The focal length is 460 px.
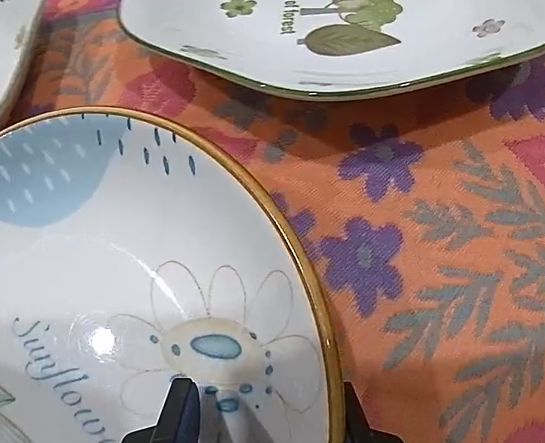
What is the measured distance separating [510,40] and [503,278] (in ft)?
0.28

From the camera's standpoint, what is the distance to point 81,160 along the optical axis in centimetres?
15.4

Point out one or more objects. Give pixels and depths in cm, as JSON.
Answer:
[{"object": "sunflower plate", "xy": [98, 314], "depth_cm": 14.5}]

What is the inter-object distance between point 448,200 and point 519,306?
0.04 meters

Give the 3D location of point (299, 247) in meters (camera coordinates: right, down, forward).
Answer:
(0.007, 0.007, 0.116)

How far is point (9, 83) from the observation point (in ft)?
0.57

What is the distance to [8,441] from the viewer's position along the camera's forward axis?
0.13 meters

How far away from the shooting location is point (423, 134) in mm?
162

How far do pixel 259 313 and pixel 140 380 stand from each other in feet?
0.15

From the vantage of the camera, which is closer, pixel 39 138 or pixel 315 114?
pixel 39 138

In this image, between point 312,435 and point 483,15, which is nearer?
point 312,435

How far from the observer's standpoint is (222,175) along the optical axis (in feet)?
0.43

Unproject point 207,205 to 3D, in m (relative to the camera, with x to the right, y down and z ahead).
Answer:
(-0.019, -0.005, 0.136)

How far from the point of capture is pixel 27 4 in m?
0.22

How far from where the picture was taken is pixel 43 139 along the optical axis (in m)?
0.15

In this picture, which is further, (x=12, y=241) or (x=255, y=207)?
(x=12, y=241)

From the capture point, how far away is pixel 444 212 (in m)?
0.15

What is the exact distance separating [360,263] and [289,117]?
65mm
